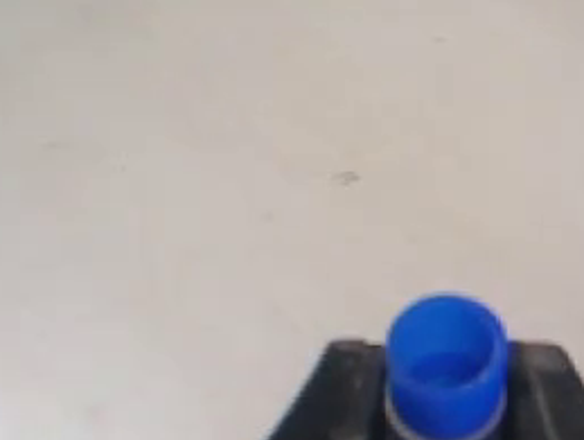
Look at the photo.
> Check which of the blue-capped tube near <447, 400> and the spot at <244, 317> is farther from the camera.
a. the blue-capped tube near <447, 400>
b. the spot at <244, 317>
b.
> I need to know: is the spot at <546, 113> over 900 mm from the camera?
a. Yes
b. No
b.
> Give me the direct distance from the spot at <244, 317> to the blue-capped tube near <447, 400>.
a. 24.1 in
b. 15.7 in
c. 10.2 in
c.
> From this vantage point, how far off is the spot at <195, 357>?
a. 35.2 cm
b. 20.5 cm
a.
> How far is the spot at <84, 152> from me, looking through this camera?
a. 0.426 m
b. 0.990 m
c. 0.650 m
a.
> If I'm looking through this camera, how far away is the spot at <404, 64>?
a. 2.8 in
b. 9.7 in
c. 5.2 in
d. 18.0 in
d.
